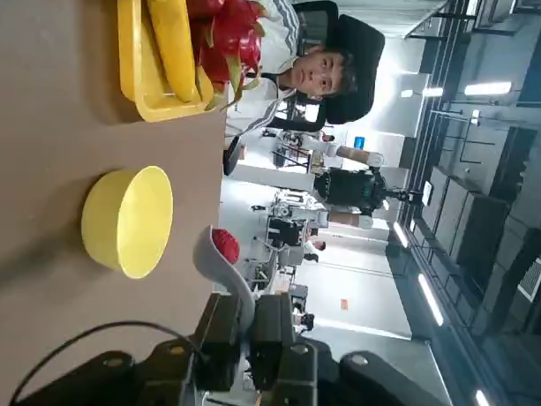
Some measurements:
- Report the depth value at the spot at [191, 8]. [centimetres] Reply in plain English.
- The depth is 38.9 centimetres.
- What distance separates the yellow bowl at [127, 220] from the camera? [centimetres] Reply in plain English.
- Its depth is about 38.7 centimetres.
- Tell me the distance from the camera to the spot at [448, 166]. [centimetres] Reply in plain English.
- 615.9 centimetres.
